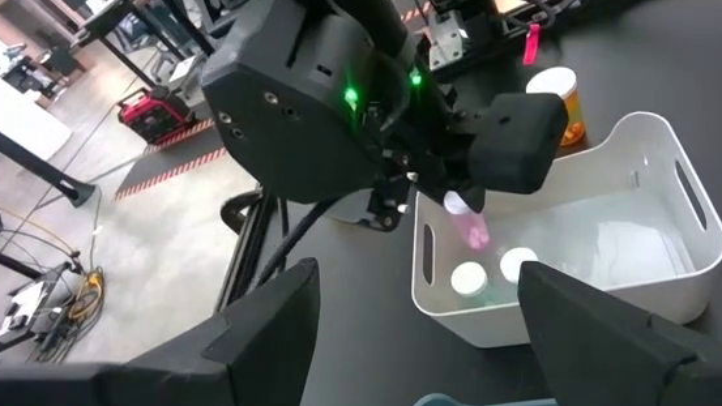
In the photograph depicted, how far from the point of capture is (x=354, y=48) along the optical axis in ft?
0.591

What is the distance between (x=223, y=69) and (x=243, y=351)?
113mm

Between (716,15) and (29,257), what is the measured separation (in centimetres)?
424.7

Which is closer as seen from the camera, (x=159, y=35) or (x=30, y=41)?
(x=159, y=35)

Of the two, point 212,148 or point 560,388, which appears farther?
point 212,148

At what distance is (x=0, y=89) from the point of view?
4444mm

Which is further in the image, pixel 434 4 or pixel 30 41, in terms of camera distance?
pixel 30 41

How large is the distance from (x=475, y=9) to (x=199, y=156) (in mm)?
2951

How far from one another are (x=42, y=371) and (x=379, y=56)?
0.206 m

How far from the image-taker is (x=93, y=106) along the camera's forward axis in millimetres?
5133

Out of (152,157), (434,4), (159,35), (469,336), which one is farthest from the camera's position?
(159,35)

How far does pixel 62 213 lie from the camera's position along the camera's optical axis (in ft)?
13.110

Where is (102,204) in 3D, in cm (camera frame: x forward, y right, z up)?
(361.0, -214.6, -1.1)

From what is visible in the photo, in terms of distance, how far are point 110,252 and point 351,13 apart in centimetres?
328.6

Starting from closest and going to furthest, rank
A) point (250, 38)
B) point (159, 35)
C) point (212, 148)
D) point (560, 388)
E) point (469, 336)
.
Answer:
point (560, 388) → point (250, 38) → point (469, 336) → point (212, 148) → point (159, 35)

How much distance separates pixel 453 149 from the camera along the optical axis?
0.251 metres

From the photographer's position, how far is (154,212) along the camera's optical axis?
298.3 cm

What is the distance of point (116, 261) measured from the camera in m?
2.843

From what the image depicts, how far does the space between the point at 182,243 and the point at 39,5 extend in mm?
4047

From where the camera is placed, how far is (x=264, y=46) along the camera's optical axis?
6.06 inches

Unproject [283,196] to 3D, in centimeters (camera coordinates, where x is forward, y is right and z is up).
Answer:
(19.4, -3.5, 0.3)

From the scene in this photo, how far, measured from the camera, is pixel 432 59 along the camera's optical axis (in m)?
0.609

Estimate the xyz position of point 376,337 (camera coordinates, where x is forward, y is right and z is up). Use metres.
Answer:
(0.401, 0.015, -0.128)
